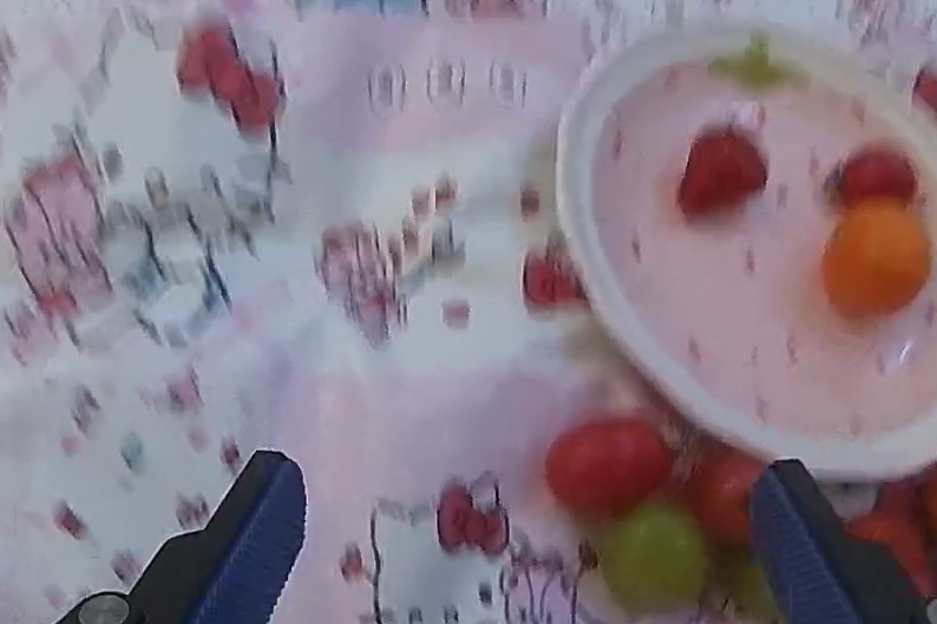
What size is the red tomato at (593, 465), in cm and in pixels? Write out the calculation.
Actual span ~ 3.6 cm
Opposite edges: (545, 465), (672, 465)
Apparent span = 672 - 545 = 127 px
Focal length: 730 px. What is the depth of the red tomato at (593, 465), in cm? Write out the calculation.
Depth = focal length * actual span / apparent span = 730 * 3.6 / 127 = 20.7 cm
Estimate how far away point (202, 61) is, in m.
0.227
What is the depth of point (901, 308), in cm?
26.6
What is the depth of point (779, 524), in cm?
9.6
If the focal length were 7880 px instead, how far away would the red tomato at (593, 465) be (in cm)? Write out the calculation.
Depth = focal length * actual span / apparent span = 7880 * 3.6 / 127 = 223.4 cm
